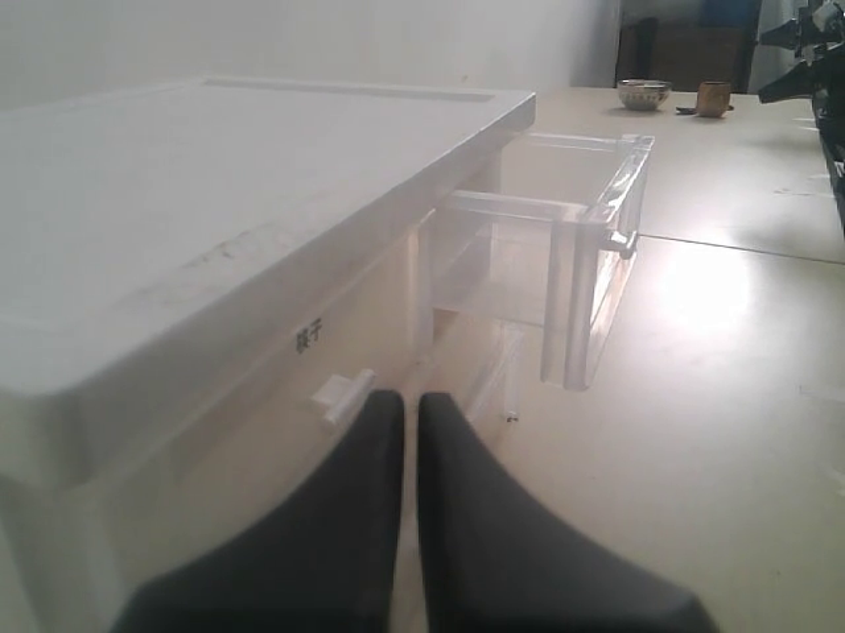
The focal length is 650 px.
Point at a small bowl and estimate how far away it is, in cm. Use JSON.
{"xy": [643, 92], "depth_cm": 178.9}
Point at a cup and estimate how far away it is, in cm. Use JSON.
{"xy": [713, 99], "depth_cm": 169.3}
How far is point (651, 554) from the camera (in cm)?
37.7
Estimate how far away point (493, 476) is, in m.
0.085
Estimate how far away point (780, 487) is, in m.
0.425
